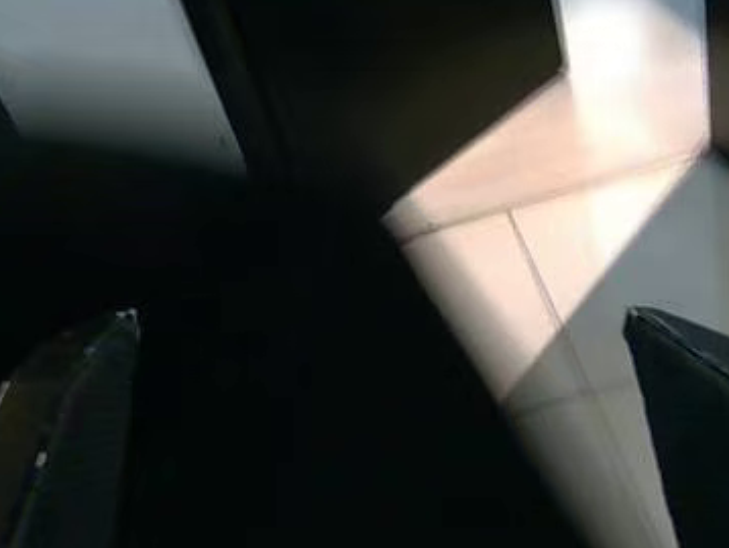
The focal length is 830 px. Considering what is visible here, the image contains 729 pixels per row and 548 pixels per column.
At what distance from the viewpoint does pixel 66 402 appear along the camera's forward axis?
0.084 meters

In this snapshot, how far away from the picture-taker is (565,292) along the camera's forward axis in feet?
3.585

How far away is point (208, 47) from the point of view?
1.127 m

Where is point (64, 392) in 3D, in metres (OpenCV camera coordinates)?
(-0.032, 0.012, 0.085)

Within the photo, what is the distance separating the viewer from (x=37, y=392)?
0.283 ft

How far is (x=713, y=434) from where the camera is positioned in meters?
0.092

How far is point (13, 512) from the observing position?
0.073m

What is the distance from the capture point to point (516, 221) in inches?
47.84

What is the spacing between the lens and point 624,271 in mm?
1091

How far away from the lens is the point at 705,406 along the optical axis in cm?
9.5
